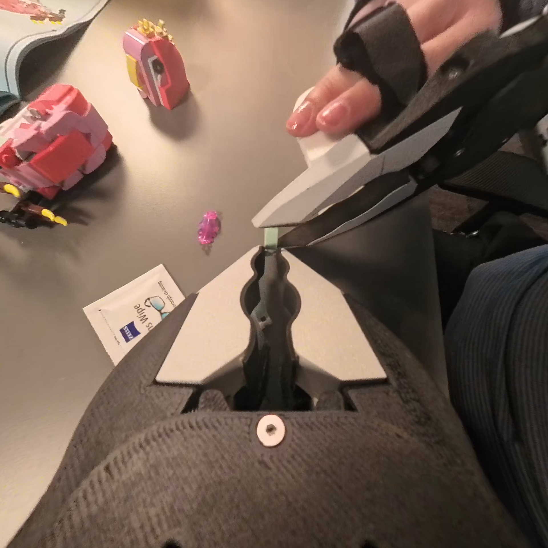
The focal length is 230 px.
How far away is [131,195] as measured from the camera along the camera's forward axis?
165mm

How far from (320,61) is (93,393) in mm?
349

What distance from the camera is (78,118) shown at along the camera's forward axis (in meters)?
0.142

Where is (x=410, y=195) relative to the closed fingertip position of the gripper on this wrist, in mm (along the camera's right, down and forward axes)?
(96, -40, 11)

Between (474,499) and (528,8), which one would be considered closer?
(474,499)

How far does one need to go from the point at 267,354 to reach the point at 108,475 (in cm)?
10.6

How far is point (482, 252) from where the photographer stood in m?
0.289

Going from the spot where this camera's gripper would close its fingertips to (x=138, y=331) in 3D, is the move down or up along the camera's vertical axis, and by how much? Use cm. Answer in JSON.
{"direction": "down", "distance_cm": 4.9}

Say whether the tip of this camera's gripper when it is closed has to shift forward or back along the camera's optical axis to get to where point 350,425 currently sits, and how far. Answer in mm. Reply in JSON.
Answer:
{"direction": "back", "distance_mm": 101}

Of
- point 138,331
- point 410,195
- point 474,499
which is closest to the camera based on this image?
point 474,499

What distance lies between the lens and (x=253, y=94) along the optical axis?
0.215 m

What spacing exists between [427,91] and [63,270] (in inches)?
8.17

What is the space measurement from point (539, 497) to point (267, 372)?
0.214 m

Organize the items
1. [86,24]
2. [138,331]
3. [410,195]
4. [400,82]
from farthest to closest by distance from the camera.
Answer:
[86,24] → [410,195] → [138,331] → [400,82]

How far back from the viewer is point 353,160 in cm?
10.1

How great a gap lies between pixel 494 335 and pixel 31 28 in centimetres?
46.9

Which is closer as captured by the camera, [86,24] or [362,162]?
[362,162]

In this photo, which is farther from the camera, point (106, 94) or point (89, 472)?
point (106, 94)

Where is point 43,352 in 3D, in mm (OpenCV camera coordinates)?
(-127, 43, 127)

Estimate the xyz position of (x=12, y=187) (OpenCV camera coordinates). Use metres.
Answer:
(-0.134, -0.044, 0.118)

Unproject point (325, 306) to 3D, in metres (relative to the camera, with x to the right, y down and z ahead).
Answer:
(0.020, 0.013, 0.090)

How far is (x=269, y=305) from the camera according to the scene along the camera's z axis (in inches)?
6.11

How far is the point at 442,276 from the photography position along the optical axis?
0.903 ft

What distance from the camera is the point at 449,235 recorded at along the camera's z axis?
1.036 ft

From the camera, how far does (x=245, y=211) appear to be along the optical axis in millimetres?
175

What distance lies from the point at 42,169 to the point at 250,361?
0.170 m

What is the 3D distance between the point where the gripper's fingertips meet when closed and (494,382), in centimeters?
22.2
